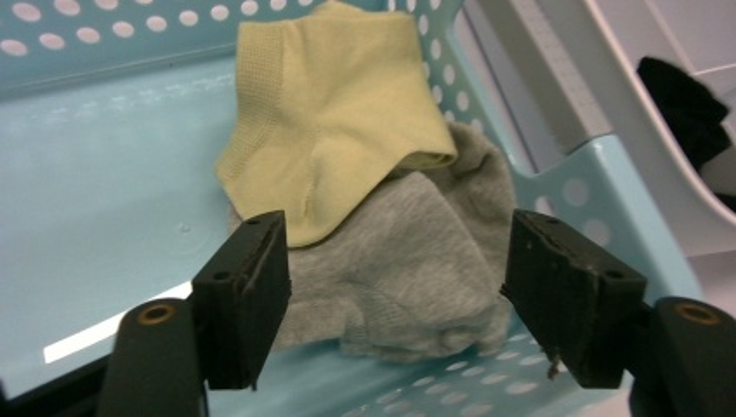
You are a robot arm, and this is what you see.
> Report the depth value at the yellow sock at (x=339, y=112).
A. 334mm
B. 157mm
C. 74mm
B.
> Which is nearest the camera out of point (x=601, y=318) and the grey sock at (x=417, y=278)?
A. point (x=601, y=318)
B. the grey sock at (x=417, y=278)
A.
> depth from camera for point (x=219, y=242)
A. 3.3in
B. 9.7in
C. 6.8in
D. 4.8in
C.
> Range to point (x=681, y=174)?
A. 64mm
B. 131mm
B.
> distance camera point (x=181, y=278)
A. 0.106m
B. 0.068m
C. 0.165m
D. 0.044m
C.
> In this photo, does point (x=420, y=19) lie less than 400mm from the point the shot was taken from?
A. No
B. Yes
B.
